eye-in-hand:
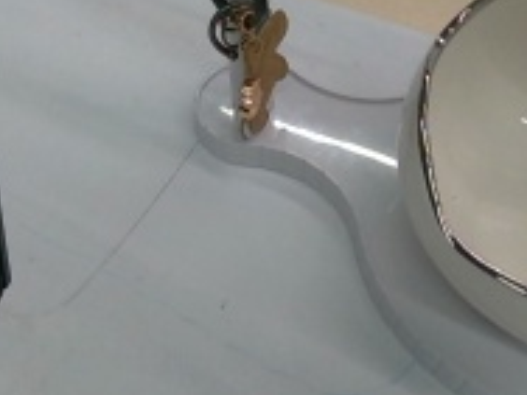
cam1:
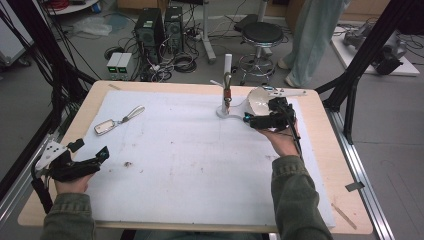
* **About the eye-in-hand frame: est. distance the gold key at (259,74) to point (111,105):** 9.9 centimetres
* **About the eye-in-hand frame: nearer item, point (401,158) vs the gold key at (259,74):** point (401,158)
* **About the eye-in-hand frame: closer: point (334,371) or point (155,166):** point (334,371)
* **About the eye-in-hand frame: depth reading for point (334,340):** 24.2 centimetres
